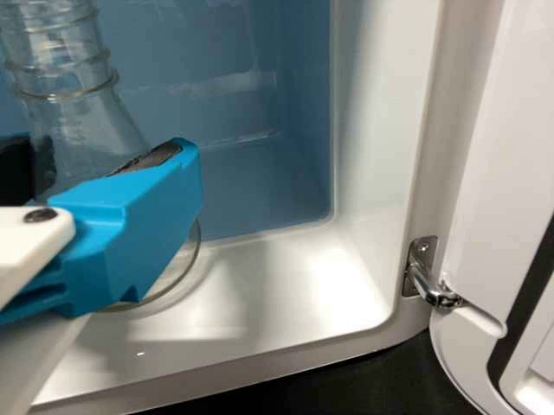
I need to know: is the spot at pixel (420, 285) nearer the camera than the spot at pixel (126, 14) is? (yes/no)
Yes
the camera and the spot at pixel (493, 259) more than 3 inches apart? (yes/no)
Yes
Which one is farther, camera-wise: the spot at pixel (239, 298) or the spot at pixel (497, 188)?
The spot at pixel (239, 298)
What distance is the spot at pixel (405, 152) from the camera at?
5.5 inches
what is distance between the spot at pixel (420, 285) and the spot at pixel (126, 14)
10.4 inches
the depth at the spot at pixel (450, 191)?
5.4 inches
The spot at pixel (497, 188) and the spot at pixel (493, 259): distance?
1.0 inches
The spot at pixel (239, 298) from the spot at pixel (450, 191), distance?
4.8 inches
